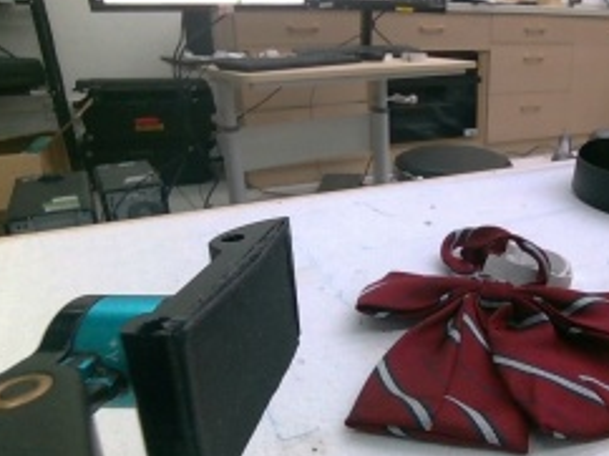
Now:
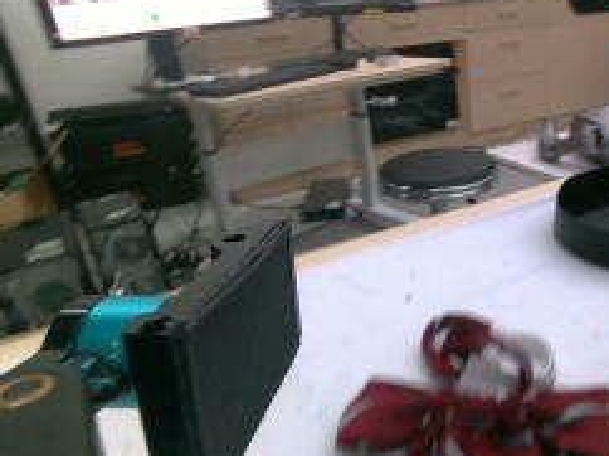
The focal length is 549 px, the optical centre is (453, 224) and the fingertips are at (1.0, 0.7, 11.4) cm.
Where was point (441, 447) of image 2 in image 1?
[457, 321]
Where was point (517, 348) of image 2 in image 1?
[536, 250]
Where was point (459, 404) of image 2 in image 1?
[477, 289]
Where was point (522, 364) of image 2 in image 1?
[541, 261]
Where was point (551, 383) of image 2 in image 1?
[567, 282]
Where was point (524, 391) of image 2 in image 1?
[541, 285]
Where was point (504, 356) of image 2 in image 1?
[523, 253]
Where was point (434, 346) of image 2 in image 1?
[453, 250]
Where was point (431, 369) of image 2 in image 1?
[449, 267]
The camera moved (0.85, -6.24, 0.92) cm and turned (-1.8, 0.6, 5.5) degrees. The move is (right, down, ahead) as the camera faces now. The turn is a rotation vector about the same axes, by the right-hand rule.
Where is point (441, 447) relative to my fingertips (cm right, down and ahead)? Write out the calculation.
Match in image 1: (457, 321)
Lens distortion: small
With the camera's turn undone = (457, 321) rotated by (1.8, -0.6, -5.5) degrees = (460, 303)
Shift in y = 303 − 447 = -144 px
Pixels from centre = 303 − 224 = 79 px
Depth = (focal length × move down − pixels from centre × move ahead) / shift = (549 × (-6.24) − 79 × 0.92) / (-144) = (-3425.76 − 72.68) / (-144) = -3498.44 / (-144) = 24.3 cm
Right of the camera = (x − centre x) × depth / focal length = (441 − 453) × 24.3 / 549 = -0.5 cm
Down from the camera = (y − centre y) × depth / focal length = (447 − 224) × 24.3 / 549 = 9.9 cm
From the fingertips = (right, down, depth) − fingertips = (-0.5, 9.9, 24.3) − (1.0, 0.7, 11.4) = (-1.5, 9.2, 12.9) cm
Between the fingers? no
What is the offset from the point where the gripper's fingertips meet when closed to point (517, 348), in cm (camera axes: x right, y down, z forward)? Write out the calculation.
Match in image 1: (536, 250)
Lens distortion: small
With the camera's turn undone = (536, 250) rotated by (1.8, -0.6, -5.5) degrees = (531, 225)
Shift in y = 225 − 348 = -123 px
Pixels from centre = 225 − 224 = 1 px
Depth = (focal length × move down − pixels from centre × move ahead) / shift = (549 × (-6.24) − 1 × 0.92) / (-123) = (-3425.76 − 0.92) / (-123) = -3426.68 / (-123) = 27.9 cm
Right of the camera = (x − centre x) × depth / focal length = (517 − 453) × 27.9 / 549 = 3.3 cm
Down from the camera = (y − centre y) × depth / focal length = (348 − 224) × 27.9 / 549 = 6.3 cm
From the fingertips = (right, down, depth) − fingertips = (3.3, 6.3, 27.9) − (1.0, 0.7, 11.4) = (2.3, 5.6, 16.5) cm
Between the fingers? no
